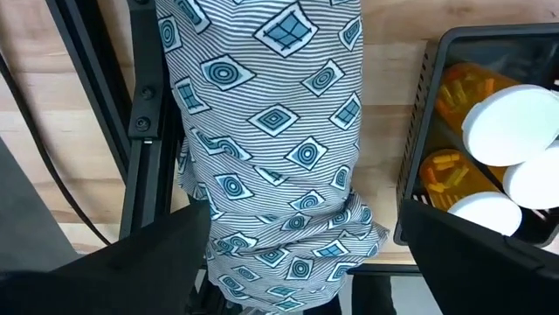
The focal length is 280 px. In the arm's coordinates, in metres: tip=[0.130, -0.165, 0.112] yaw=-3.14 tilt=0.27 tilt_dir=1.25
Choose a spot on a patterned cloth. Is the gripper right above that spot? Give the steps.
Patterned cloth: at (279, 131)
Where the gripper would land: (309, 156)
Gap right in the picture ≈ -0.014 m
Gap up in the picture ≈ 0.014 m
Picture right, in the arm's axes = (cos(yaw), sin(yaw)) = (cos(-3.14), sin(-3.14)) = (-1.000, -0.002)
Picture up, in the arm's axes = (-sin(yaw), cos(yaw)) = (0.002, -1.000)
Move = gap right × picture right + gap up × picture up = -0.014 × (-1.000, -0.002) + 0.014 × (0.002, -1.000) = (0.014, -0.014) m
Goal = tip + move = (0.130, -0.165) + (0.014, -0.014) = (0.144, -0.179) m
Distance to move = √(0.014² + (-0.014)²) = 0.01980 m
Lined up (within 0.02 m)? 0.01980 < 0.02, so yes
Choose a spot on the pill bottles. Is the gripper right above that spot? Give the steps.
Pill bottles: at (506, 131)
Where the gripper would land: (309, 156)
Gap right in the picture ≈ 0.099 m
Gap up in the picture ≈ 0.009 m
Picture right, in the arm's axes = (cos(yaw), sin(yaw)) = (cos(-3.14), sin(-3.14)) = (-1.000, -0.002)
Picture up, in the arm's axes = (-sin(yaw), cos(yaw)) = (0.002, -1.000)
Move = gap right × picture right + gap up × picture up = 0.099 × (-1.000, -0.002) + 0.009 × (0.002, -1.000) = (-0.099, -0.009) m
Goal = tip + move = (0.130, -0.165) + (-0.099, -0.009) = (0.031, -0.174) m
Distance to move = √((-0.099)² + (-0.009)²) = 0.099 m
Lined up (within 0.02 m)? 0.099 ≥ 0.02, so no
